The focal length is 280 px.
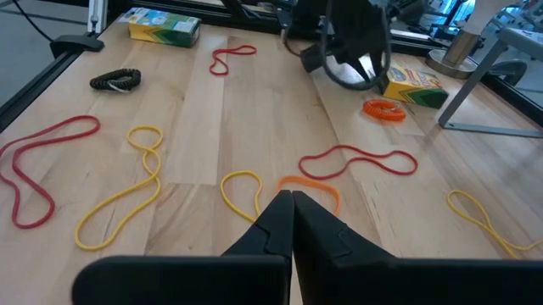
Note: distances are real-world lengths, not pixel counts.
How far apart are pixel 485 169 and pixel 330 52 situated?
0.844 ft

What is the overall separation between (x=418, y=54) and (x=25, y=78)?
709 millimetres

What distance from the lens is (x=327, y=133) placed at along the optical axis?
334mm

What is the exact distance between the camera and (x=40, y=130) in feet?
0.84

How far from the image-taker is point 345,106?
0.39m

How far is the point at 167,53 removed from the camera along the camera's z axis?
0.42 meters

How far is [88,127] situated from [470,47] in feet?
2.20

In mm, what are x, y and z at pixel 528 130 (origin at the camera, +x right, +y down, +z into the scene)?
(413, -38, 433)

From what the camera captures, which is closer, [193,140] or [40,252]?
[40,252]

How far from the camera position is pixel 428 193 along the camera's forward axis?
285 mm

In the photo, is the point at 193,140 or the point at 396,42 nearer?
the point at 193,140

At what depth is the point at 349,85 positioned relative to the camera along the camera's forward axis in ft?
1.41

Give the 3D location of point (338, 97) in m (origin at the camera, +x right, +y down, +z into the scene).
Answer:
(0.103, -0.086, 0.410)

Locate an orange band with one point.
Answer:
(318, 186)

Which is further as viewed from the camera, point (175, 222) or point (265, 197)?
point (265, 197)

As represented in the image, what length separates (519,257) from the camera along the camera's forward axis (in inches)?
9.56

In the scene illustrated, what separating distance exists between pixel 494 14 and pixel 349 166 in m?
0.47

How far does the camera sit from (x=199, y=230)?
210 mm
